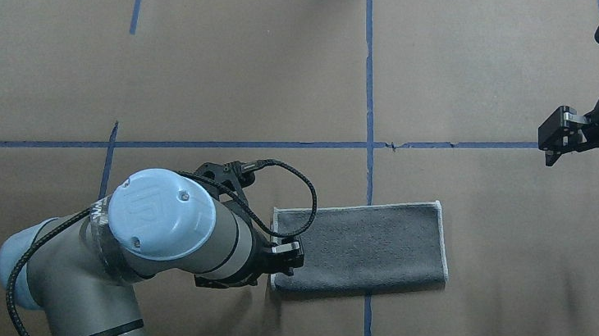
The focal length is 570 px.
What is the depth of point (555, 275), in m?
0.826
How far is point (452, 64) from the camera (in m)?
0.950
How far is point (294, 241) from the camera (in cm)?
69.5
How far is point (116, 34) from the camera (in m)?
0.971
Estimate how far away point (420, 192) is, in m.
0.870
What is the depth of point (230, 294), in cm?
81.4
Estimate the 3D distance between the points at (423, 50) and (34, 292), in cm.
68.8
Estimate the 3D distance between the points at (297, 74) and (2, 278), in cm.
55.8
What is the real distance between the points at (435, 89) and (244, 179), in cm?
40.6
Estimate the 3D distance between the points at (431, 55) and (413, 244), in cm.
33.6
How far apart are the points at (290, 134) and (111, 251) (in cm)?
44.6
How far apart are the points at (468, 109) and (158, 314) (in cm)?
56.0
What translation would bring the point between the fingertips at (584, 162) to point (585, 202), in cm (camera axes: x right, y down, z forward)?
5.2, 4.8, 14.3
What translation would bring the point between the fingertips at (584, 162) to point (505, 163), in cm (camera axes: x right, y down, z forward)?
-6.3, -1.4, 16.8
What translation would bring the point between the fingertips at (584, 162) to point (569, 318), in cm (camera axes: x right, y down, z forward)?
0.7, 21.1, 8.0
